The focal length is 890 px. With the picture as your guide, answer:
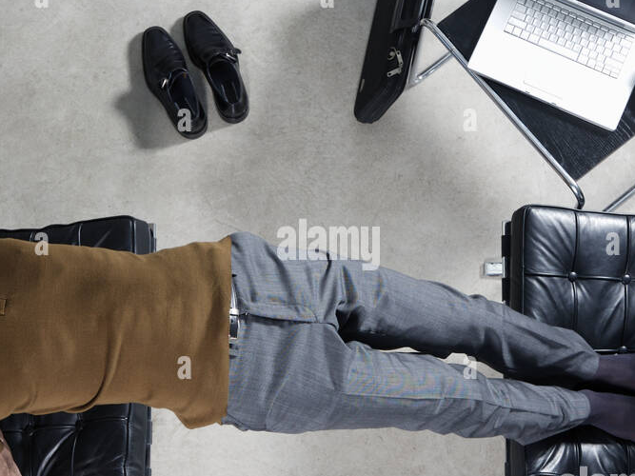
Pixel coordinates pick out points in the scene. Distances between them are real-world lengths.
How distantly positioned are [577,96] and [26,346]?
1480 mm

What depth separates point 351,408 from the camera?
75.7 inches

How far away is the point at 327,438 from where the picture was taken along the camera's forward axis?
103 inches

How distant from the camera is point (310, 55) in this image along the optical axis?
298 cm

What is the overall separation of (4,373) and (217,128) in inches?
54.8

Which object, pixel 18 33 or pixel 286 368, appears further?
pixel 18 33

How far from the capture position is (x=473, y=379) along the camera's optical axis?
2021 millimetres

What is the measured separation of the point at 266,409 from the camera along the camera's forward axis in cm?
187

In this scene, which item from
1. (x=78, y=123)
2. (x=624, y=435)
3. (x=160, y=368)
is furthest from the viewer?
(x=78, y=123)

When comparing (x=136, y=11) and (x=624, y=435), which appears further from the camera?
(x=136, y=11)

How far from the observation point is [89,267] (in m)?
1.75

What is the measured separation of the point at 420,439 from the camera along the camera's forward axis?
261cm

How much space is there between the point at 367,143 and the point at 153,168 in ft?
2.24

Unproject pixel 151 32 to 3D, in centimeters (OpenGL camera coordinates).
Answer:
(-53, 66, -292)

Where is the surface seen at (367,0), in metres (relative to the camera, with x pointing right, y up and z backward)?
(0.17, 0.80, -3.05)

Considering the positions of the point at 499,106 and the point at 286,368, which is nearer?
the point at 286,368

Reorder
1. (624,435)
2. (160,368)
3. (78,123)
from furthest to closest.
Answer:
(78,123), (624,435), (160,368)

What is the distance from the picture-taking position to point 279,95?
2935 millimetres

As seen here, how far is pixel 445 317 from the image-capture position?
2058mm

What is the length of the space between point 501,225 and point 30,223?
4.86 ft

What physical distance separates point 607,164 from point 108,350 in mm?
1812

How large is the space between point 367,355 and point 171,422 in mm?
901

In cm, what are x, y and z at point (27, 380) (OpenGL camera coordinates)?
(-55, -27, -169)
